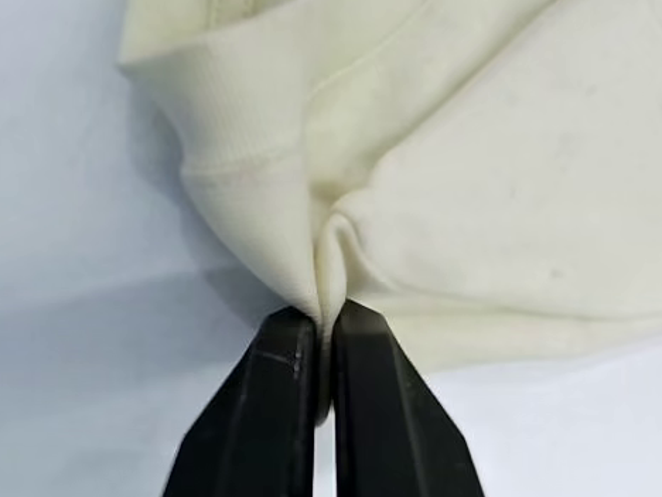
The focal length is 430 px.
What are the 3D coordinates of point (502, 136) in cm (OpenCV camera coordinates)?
(4.1, -2.7, 10.6)

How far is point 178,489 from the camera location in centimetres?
5.5

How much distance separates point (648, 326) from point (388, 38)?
11.4 cm

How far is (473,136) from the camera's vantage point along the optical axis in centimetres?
10.3

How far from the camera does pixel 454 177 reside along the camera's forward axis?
0.10 metres

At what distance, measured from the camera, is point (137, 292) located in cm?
8.9

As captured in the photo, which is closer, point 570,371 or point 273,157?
point 273,157

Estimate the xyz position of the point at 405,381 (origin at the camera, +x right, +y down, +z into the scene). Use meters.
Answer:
(0.012, 0.021, 0.066)

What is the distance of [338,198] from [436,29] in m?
0.05

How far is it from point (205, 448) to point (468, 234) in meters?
0.07

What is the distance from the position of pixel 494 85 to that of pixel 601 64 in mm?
35

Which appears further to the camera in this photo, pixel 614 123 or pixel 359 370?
pixel 614 123

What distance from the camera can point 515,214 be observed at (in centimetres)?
10.8

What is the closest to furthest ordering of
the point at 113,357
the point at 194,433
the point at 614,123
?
the point at 194,433, the point at 113,357, the point at 614,123

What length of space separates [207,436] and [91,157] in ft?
0.19

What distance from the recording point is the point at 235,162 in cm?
7.7

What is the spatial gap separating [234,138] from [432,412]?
56mm

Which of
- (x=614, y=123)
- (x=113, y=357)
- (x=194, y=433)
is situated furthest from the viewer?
(x=614, y=123)

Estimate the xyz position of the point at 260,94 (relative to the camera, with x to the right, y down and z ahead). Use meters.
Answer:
(-0.012, -0.027, 0.079)

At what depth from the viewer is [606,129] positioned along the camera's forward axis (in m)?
0.12

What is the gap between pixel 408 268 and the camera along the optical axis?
9.4 centimetres

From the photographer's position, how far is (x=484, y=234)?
0.343 ft

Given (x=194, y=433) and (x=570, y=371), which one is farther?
(x=570, y=371)
